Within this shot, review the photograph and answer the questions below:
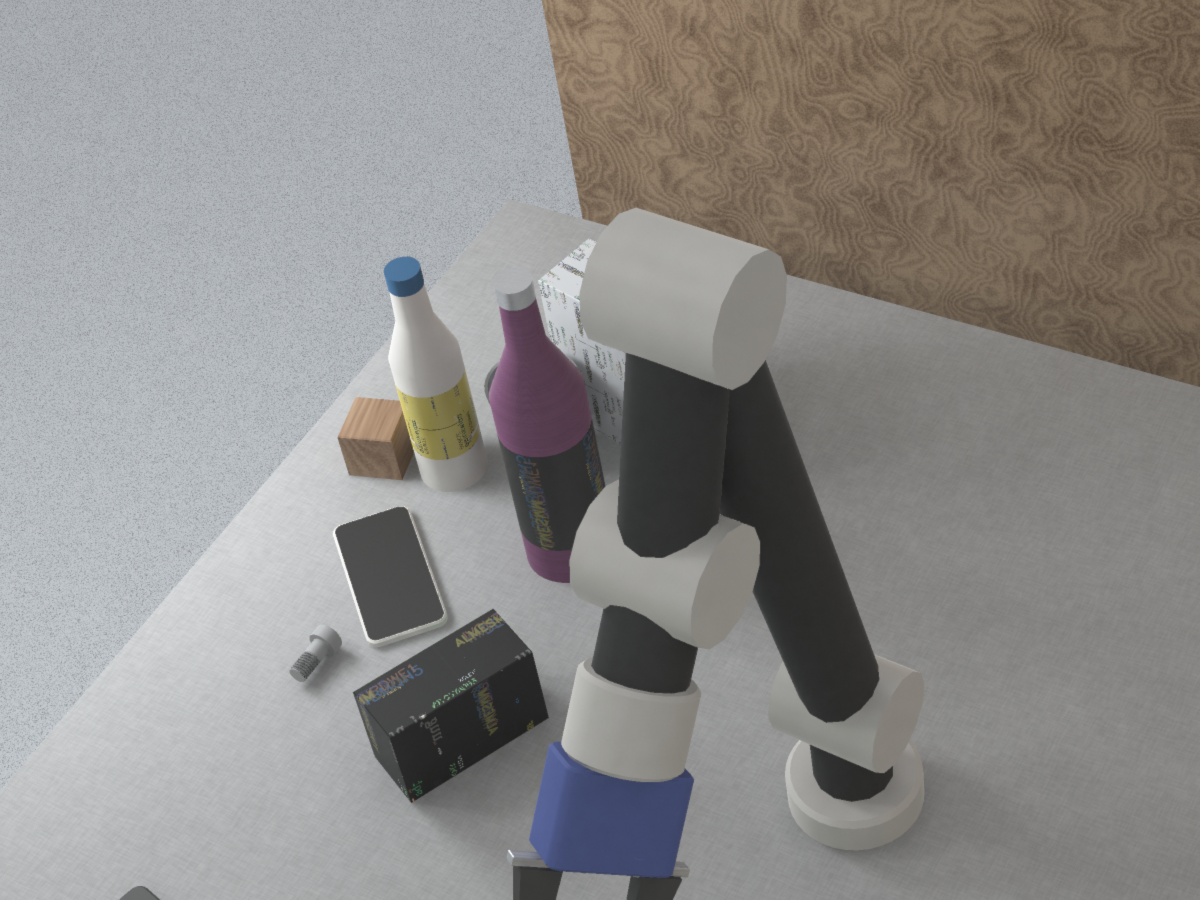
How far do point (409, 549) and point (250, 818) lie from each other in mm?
281

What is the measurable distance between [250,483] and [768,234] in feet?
3.093

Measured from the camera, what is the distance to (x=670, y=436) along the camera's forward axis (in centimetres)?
127.0

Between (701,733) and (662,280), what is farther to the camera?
(701,733)

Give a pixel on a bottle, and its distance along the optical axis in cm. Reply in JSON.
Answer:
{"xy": [432, 385], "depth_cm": 192.6}

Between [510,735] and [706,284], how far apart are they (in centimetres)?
69.2

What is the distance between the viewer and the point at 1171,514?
1886 millimetres

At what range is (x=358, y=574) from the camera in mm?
1952

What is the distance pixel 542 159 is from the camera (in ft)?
11.059

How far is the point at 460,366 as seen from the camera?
6.366ft

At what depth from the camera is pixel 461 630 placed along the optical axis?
1.793 meters

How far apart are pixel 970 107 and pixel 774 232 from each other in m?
0.303

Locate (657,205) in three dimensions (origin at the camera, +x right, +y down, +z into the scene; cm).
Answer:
(5.9, -24.9, 237.7)

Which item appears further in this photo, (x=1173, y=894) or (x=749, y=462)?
(x=1173, y=894)

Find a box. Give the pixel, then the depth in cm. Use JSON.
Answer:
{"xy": [452, 704], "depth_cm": 175.0}

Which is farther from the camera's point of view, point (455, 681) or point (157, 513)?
point (157, 513)

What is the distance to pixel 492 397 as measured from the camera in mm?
1811

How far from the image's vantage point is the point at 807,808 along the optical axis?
1694mm

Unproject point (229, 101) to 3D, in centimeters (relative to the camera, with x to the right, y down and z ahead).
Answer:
(-56.8, -53.5, 357.8)
